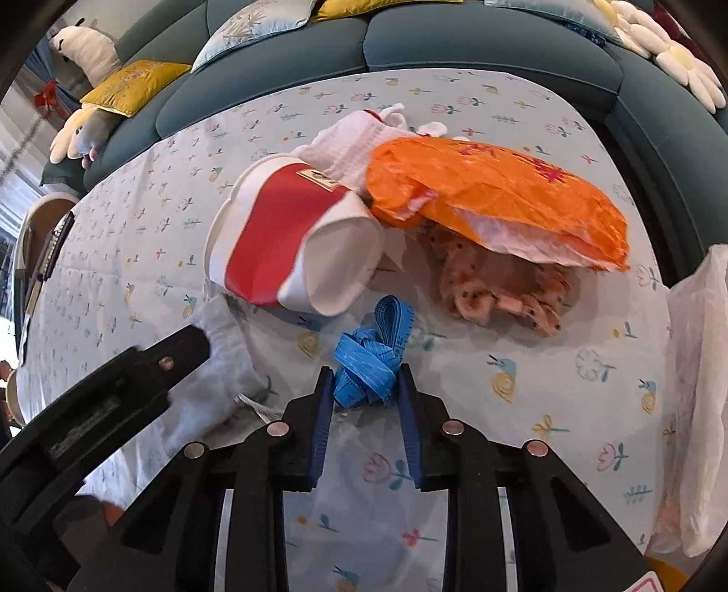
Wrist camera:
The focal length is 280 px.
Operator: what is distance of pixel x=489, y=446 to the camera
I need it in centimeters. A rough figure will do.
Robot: 7 centimeters
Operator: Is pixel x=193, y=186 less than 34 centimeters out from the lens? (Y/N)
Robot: Y
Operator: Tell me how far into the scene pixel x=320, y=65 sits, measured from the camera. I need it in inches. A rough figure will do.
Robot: 19 inches
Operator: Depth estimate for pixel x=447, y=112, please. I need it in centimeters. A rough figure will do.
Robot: 18 centimeters
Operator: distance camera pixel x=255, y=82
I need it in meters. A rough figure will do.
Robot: 0.52 meters
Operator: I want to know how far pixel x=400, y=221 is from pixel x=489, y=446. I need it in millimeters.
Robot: 88 millimeters
